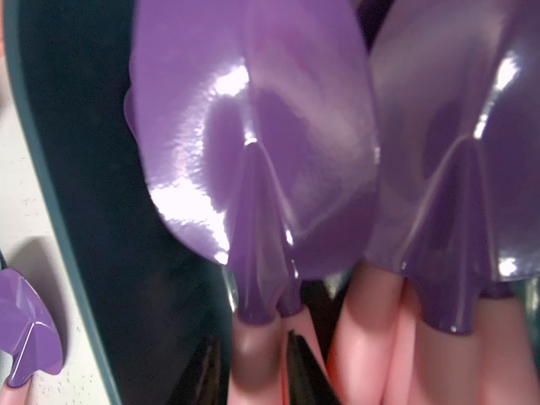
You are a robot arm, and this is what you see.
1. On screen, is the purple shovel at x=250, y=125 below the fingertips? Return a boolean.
false
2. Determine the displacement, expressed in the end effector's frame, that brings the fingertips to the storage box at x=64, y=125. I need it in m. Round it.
left by 0.06 / up by 0.07 / forward by 0.02
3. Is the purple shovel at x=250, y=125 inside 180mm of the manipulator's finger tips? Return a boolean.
true
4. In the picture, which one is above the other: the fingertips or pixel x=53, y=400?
the fingertips
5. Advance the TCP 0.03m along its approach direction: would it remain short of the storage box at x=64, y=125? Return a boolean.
false
